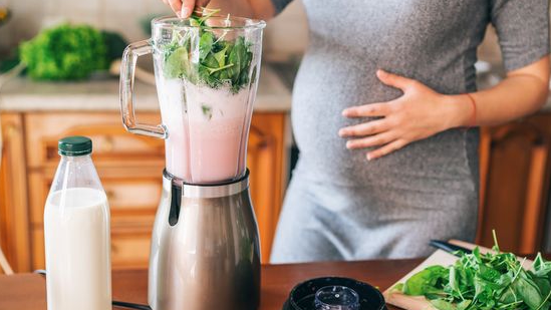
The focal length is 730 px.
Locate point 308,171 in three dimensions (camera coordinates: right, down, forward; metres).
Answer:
(0.06, 0.03, 1.31)

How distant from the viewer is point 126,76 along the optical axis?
0.87 m

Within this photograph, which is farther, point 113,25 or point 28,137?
point 113,25

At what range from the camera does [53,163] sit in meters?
2.01

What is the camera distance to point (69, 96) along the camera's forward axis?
193cm

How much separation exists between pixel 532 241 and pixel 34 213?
1.50 m

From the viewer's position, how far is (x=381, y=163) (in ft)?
4.09

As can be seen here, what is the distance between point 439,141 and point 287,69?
1165 mm

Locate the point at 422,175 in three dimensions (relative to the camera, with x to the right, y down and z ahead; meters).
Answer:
(0.26, 0.04, 1.26)

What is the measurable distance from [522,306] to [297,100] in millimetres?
570

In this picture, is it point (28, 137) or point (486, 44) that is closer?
point (28, 137)

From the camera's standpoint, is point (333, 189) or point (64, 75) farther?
point (64, 75)

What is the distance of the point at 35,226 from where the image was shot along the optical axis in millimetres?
2077

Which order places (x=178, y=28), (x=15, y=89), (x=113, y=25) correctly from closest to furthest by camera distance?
1. (x=178, y=28)
2. (x=15, y=89)
3. (x=113, y=25)

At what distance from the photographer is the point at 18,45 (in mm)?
2413

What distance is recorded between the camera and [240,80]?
0.87 meters

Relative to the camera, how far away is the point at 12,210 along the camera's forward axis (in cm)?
204

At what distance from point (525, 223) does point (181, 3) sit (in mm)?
1645

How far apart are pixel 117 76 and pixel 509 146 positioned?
1.19 meters

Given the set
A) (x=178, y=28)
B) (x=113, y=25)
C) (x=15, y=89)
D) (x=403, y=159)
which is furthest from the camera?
(x=113, y=25)

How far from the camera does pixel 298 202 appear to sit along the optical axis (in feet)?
4.36

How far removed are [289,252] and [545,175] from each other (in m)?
1.19

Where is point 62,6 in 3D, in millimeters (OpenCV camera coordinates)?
(-687, -481, 2383)
